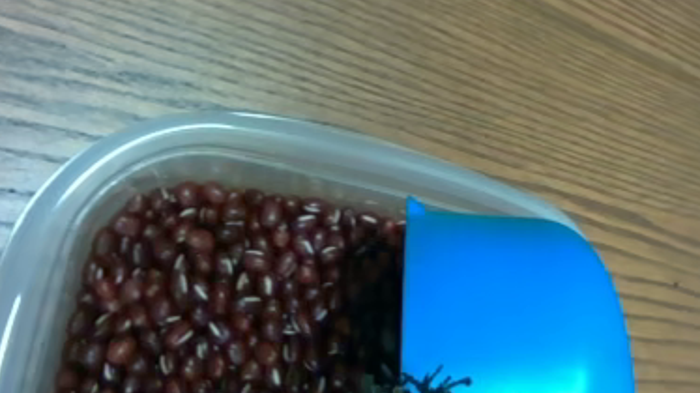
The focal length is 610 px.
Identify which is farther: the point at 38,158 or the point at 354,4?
the point at 354,4

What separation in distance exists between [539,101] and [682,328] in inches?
5.40

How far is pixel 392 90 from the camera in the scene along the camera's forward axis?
241 mm

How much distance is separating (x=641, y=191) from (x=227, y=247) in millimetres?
212

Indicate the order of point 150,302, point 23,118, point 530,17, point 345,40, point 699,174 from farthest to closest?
point 699,174, point 530,17, point 345,40, point 23,118, point 150,302

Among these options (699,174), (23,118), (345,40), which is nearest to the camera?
(23,118)

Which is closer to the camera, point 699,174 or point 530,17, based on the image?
point 530,17

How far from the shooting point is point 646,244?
28.4 cm

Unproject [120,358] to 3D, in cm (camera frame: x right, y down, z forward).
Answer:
(-5.6, 4.0, 15.8)

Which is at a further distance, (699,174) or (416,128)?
(699,174)

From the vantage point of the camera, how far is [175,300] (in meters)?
0.165

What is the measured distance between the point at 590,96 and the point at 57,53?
0.724 ft

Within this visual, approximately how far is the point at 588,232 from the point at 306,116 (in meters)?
0.141

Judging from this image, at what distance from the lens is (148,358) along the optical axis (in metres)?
0.161

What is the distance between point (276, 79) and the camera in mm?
224

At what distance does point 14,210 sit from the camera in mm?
191

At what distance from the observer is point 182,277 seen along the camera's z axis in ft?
0.544

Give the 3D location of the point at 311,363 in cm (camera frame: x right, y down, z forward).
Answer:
(-1.0, 4.6, 16.8)

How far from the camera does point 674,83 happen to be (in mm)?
303

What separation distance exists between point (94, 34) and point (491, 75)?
0.501 ft

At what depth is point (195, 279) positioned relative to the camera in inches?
6.62

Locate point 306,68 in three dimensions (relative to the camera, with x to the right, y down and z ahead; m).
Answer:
(-0.016, -0.047, 0.228)
